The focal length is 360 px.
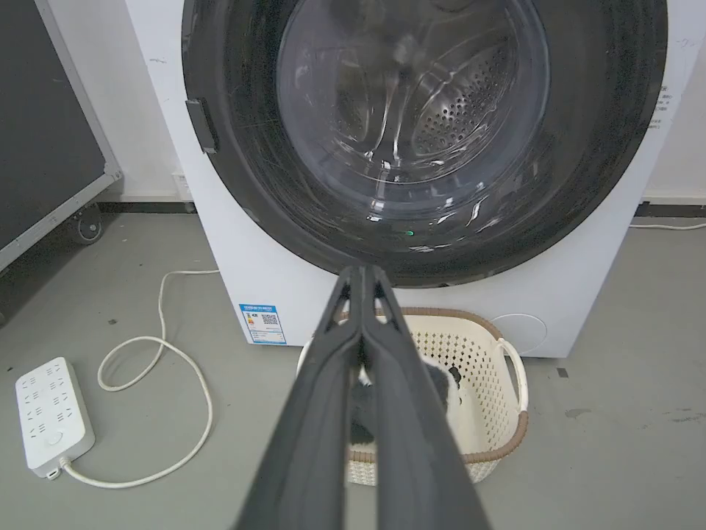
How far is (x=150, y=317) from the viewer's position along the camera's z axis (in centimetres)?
86.6

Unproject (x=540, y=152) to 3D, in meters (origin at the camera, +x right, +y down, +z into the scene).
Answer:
(0.212, -0.127, 0.389)

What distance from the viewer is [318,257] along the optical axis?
20.05 inches

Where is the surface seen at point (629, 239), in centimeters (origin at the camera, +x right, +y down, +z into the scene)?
(75.8, -6.9, 92.7)

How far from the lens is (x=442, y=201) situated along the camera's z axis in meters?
0.48

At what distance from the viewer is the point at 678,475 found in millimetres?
497

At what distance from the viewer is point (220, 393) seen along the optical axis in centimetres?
68.3

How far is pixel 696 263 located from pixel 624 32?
85.0cm

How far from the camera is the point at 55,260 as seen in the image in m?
1.10

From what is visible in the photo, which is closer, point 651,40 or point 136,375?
point 651,40

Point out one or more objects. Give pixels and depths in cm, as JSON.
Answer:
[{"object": "door", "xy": [251, 168], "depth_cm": 45.1}]

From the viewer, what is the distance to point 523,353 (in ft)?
2.10

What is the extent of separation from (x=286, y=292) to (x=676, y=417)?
0.69m

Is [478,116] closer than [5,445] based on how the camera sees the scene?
Yes

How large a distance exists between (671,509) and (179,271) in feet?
3.62

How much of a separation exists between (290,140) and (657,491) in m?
0.72

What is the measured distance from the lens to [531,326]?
1.946 ft

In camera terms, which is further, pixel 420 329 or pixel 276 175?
pixel 420 329
